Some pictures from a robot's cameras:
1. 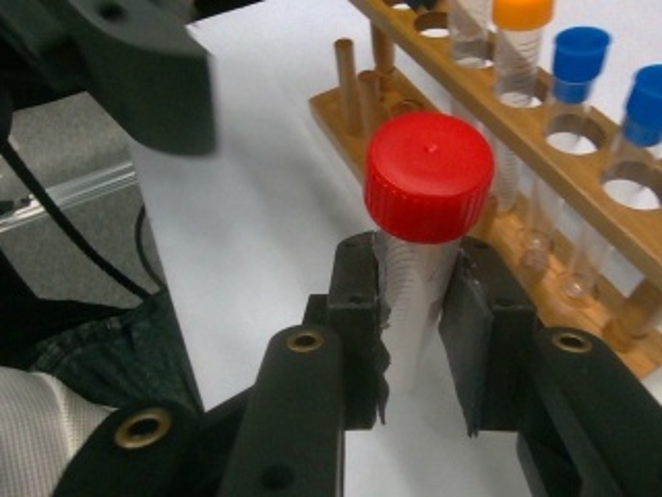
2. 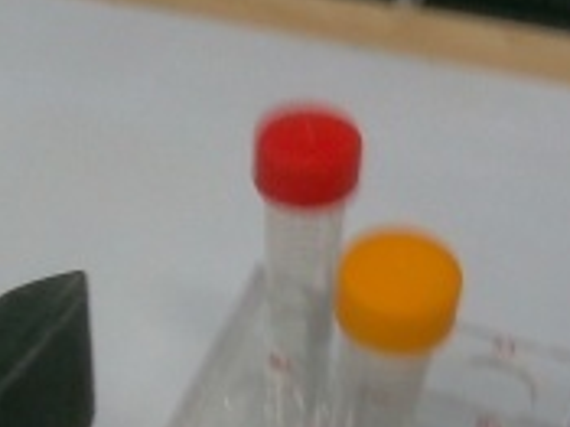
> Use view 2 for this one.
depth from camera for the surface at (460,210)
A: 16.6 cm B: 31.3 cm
B
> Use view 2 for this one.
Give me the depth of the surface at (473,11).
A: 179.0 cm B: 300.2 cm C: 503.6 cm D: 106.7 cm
A
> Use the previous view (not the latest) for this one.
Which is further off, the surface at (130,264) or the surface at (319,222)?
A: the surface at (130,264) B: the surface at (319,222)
A
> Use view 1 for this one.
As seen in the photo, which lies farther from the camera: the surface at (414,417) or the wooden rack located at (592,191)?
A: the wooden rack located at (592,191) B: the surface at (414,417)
B
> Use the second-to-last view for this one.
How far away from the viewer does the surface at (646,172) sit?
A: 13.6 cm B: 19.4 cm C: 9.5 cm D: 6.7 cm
A
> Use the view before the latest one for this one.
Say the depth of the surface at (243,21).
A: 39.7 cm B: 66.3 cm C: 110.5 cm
A
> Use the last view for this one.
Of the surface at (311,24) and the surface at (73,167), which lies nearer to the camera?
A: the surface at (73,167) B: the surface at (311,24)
A
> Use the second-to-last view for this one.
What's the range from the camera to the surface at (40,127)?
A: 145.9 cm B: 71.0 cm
A
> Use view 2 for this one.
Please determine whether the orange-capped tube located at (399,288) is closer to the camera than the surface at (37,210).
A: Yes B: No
A
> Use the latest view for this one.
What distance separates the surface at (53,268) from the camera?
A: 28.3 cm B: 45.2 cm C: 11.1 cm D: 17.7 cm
A
